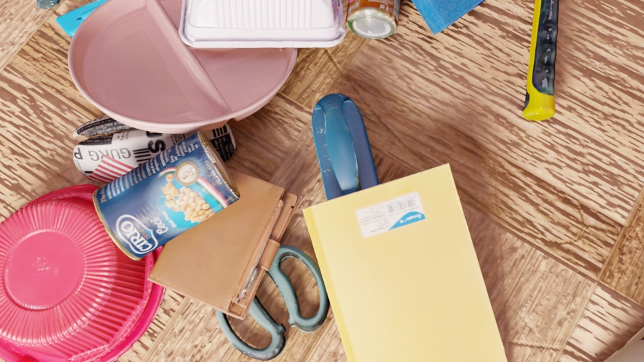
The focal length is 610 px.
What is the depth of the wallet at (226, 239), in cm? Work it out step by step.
Endpoints: (255, 177), (195, 299)
Actual size ≈ 13.2 cm
Size in the image = √((255 − 195)² + (299 − 177)²) = 136 px
Depth = focal length × actual size ÷ size in the image = 610 × 13.2 ÷ 136 = 59.2 cm
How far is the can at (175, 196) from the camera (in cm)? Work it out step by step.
Endpoints: (106, 231), (222, 162)
Actual size ≈ 12.5 cm
Size in the image = √((222 − 106)² + (231 − 162)²) = 135 px
Depth = focal length × actual size ÷ size in the image = 610 × 12.5 ÷ 135 = 56.5 cm
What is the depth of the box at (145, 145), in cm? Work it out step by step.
Endpoints: (73, 149), (235, 149)
Actual size ≈ 16.9 cm
Size in the image = 235 − 73 = 162 px
Depth = focal length × actual size ÷ size in the image = 610 × 16.9 ÷ 162 = 63.6 cm
